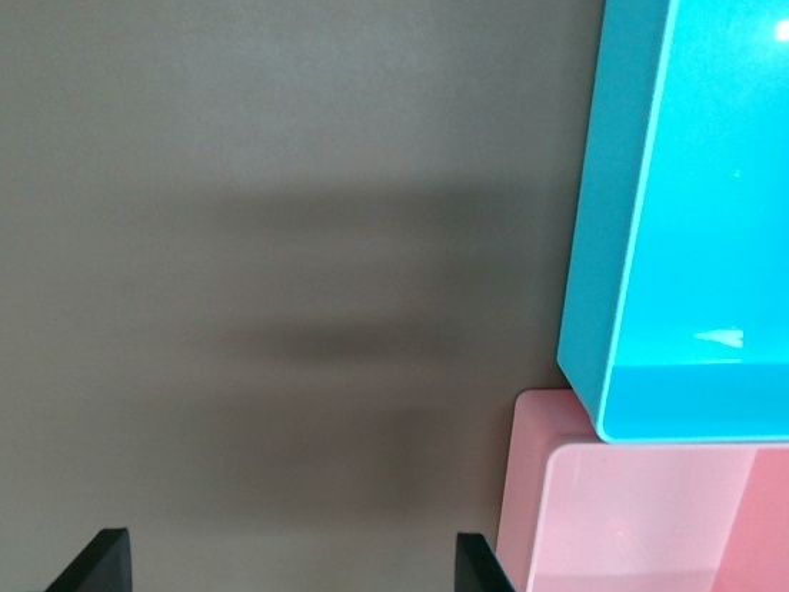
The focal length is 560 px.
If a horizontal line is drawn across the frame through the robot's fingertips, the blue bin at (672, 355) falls above it.
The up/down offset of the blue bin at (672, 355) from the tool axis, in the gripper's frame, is 0.017 meters up.
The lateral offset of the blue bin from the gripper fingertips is 0.291 meters to the right.
